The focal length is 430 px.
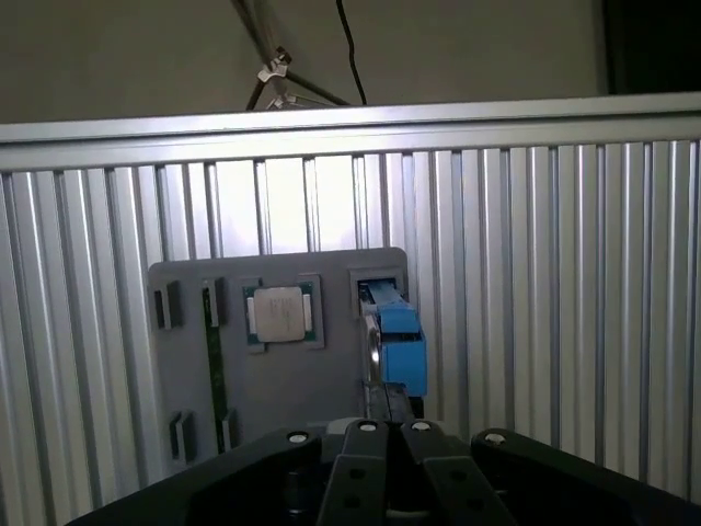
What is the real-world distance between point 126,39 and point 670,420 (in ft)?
4.268

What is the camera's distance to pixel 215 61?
1079 mm

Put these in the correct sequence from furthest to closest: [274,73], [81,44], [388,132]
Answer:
[81,44] → [274,73] → [388,132]

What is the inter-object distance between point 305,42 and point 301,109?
86.5 centimetres

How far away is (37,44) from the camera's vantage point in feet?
3.516

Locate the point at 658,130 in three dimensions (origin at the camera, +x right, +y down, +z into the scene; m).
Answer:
(0.254, -0.113, 0.353)

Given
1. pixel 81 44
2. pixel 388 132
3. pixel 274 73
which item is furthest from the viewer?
pixel 81 44

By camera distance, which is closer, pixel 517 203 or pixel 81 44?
pixel 517 203

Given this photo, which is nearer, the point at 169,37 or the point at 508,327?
the point at 508,327

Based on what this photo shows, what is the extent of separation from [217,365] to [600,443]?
1.098ft

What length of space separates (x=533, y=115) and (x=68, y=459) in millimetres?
481

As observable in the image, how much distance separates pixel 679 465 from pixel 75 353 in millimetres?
529

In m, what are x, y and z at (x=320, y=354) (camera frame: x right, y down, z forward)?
(-0.025, 0.070, 0.351)

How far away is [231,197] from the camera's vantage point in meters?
0.345

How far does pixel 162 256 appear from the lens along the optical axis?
347 millimetres

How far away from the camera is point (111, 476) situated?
1.193ft

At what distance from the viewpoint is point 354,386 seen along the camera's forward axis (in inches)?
13.98

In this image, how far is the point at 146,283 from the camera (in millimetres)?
350

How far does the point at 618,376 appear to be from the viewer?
14.55 inches

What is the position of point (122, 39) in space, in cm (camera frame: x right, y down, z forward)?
(-57.4, -57.1, 107.1)

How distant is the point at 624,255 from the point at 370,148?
23.2 cm

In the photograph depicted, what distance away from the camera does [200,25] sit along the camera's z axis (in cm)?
107.2
